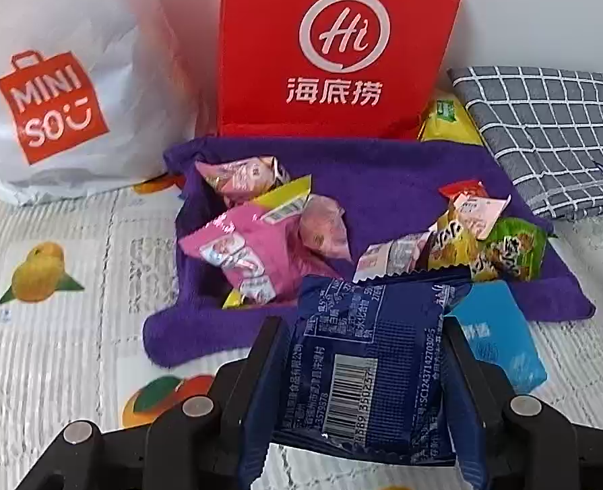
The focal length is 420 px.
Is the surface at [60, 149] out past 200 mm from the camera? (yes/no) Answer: Yes
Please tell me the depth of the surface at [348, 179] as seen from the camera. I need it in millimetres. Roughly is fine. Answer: 431 mm
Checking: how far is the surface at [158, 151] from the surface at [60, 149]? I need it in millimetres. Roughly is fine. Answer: 98 mm
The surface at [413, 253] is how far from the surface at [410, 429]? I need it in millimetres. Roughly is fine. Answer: 223 mm
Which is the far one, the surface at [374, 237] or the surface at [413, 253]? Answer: The surface at [374, 237]
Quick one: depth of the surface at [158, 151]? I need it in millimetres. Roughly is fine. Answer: 377 mm
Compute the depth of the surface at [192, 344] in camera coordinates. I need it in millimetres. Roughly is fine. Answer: 277 mm
